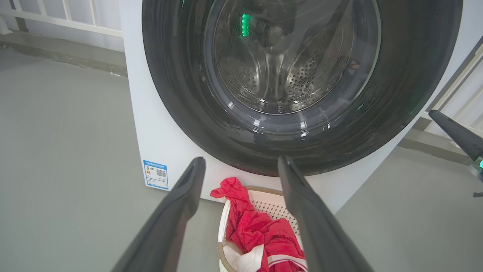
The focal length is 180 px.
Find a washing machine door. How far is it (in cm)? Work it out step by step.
Position in the image: (396, 94)
Endpoints: (156, 88), (435, 88)
Span in the image = 435 - 156 = 279 px
Actual span ≈ 48.3 cm
Distance from the camera = focal length * actual span / span in the image = 180 * 48.3 / 279 = 31.2 cm
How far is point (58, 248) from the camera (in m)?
0.431
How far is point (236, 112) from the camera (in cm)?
42.1
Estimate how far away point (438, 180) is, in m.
1.062
